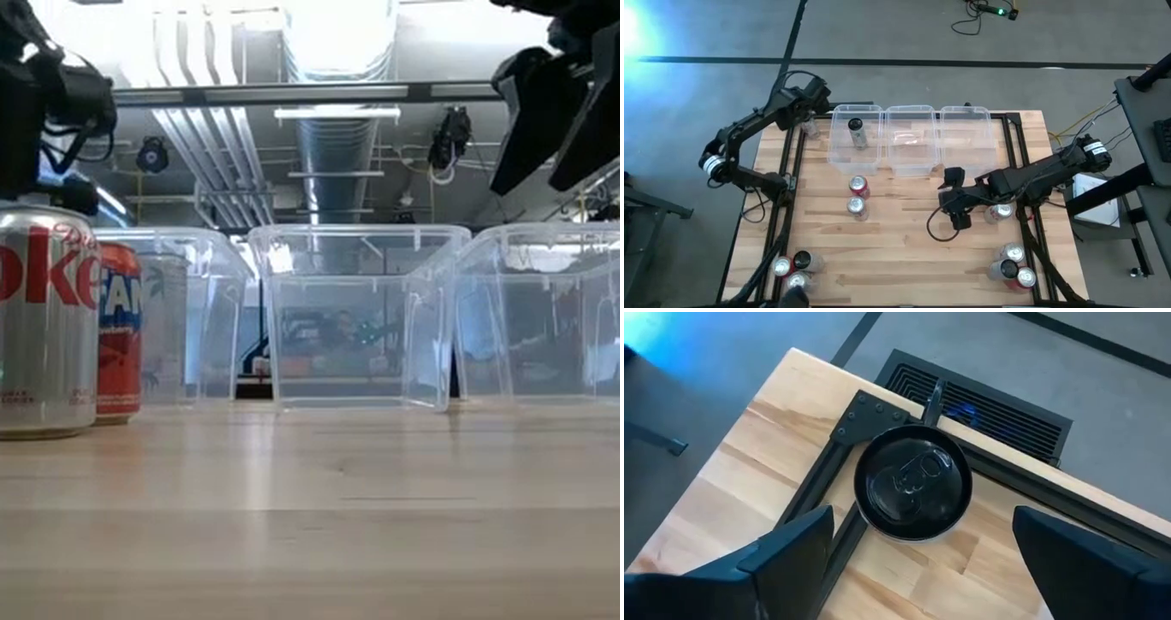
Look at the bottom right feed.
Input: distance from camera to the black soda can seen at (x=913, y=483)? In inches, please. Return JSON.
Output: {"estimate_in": 5.0}
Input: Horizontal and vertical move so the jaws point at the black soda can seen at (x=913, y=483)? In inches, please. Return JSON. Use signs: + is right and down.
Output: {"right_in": -0.2, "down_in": -0.2}
